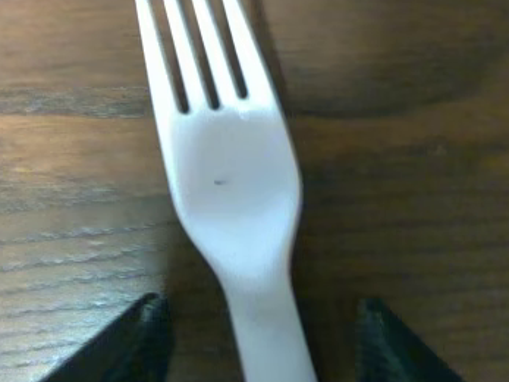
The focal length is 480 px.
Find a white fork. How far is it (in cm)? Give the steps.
Location: (229, 162)
Edges: (181, 221), (299, 191)
Size in pixels = √((299 − 181)² + (221 − 191)²) = 122 px
Physical size ≈ 2.5 cm
Distance = focal length × physical size ÷ size in pixels = 480 × 2.5 ÷ 122 = 9.8 cm
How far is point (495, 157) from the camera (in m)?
0.097
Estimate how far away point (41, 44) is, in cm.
10.3
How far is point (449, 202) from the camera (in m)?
0.098
